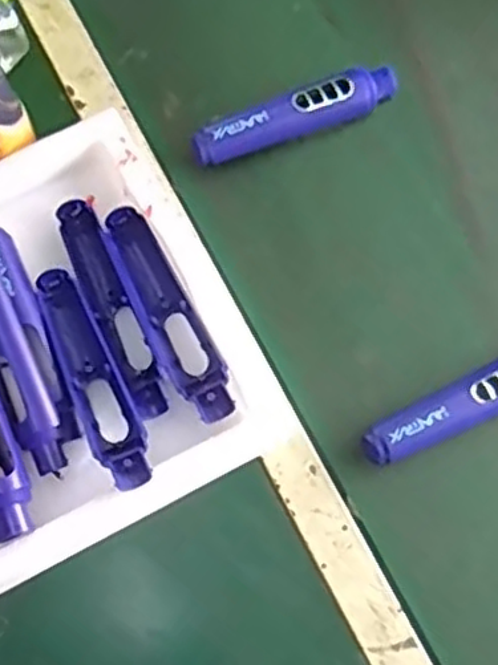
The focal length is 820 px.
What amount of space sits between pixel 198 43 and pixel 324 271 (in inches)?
8.95

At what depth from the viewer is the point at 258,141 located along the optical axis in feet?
2.243

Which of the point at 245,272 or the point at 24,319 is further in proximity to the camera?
the point at 245,272

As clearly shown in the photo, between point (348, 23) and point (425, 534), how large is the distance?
0.436 metres

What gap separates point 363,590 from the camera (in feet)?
1.900

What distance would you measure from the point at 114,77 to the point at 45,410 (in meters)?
0.302

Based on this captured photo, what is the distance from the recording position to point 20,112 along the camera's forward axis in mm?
627

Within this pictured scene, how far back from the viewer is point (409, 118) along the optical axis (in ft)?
2.329

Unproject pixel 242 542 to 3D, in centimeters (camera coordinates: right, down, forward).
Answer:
(-0.5, 15.3, 58.6)

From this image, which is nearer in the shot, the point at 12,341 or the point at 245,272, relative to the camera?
the point at 12,341

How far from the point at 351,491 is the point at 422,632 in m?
0.112

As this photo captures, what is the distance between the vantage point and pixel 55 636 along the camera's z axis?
1.842 feet

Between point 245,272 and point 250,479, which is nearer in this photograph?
point 250,479

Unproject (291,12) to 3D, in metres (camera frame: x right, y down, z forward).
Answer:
(0.034, -0.268, 0.739)

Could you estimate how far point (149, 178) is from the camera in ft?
2.067

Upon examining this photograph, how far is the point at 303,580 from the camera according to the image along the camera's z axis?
57.9cm

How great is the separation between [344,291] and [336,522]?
182mm

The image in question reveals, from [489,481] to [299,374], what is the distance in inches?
6.29

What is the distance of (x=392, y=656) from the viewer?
565mm

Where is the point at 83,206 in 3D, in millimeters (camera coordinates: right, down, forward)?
(-126, -93, 627)

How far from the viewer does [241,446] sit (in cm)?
59.0
